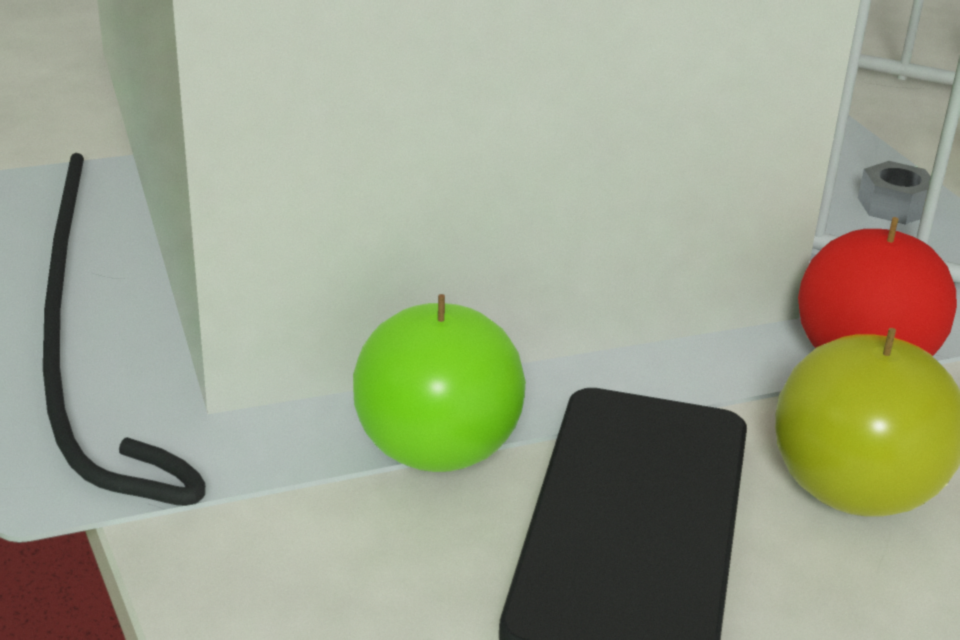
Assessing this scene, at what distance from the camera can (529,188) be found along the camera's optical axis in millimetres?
534

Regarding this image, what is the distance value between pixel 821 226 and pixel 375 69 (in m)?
0.26

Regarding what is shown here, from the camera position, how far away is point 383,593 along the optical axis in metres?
0.47

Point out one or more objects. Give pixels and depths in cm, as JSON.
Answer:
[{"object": "nut", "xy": [894, 191], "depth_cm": 68.7}]

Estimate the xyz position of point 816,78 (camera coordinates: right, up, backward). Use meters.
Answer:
(0.133, 0.095, -0.550)

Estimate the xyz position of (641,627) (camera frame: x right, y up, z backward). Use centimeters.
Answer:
(5.1, -9.7, -44.2)

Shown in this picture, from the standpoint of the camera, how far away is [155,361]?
0.57 metres

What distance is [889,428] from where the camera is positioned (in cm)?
47.0

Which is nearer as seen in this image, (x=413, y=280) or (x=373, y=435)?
(x=373, y=435)

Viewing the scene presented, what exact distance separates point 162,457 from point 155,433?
0.079 feet

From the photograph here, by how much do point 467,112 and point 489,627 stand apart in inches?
7.23

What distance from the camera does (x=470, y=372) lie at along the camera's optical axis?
48.4 centimetres

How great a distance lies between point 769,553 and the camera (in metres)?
0.49

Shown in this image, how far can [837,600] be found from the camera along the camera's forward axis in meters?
0.47

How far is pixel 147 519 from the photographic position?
0.49 m

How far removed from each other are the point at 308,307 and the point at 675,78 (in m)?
0.16

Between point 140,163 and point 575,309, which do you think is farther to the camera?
point 140,163
